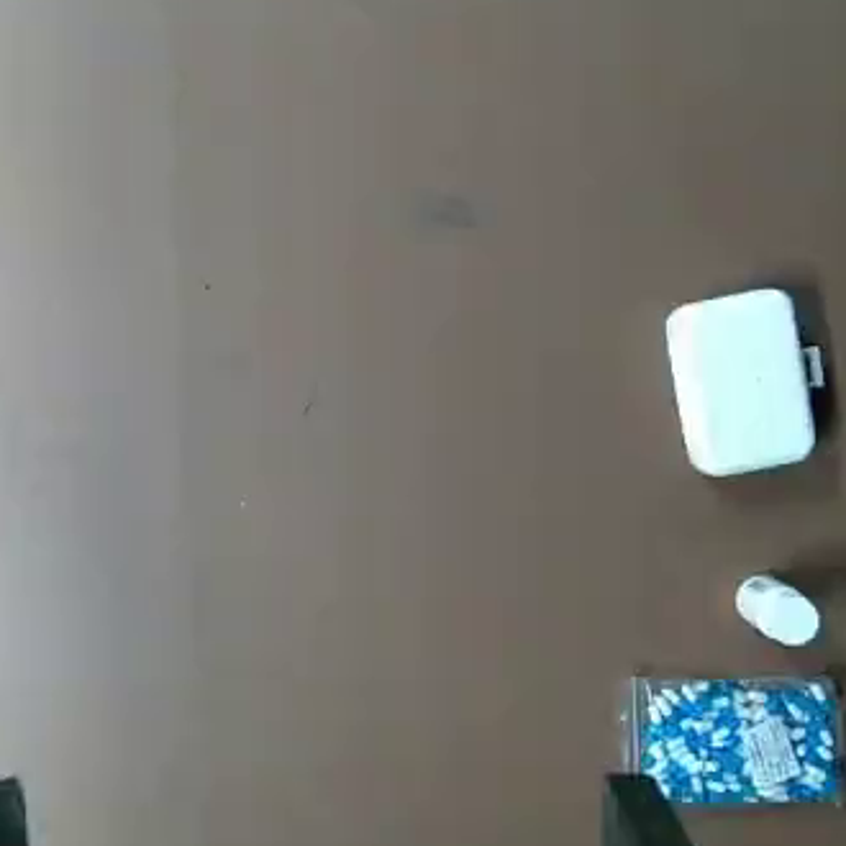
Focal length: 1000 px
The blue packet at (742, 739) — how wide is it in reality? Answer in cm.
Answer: 8.1 centimeters
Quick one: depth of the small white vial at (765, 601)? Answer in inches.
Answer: 24.2 inches
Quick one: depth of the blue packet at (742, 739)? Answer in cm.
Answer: 64.4 centimeters
